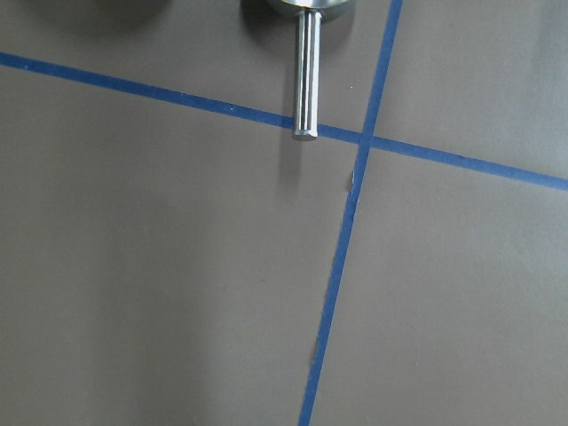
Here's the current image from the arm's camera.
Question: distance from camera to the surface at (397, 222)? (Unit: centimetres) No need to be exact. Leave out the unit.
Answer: 36

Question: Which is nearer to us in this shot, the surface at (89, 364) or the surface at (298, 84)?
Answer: surface at (298, 84)

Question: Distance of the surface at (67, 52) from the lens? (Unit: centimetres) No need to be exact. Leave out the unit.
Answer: 33

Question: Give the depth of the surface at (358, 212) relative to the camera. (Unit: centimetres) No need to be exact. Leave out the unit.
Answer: 36

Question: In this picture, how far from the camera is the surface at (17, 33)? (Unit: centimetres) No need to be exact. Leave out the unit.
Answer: 33

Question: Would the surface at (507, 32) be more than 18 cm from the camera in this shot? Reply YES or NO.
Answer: YES

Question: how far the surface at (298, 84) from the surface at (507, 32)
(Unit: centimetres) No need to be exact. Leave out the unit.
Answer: 21

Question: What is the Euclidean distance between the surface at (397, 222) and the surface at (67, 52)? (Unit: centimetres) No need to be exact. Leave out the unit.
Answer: 31

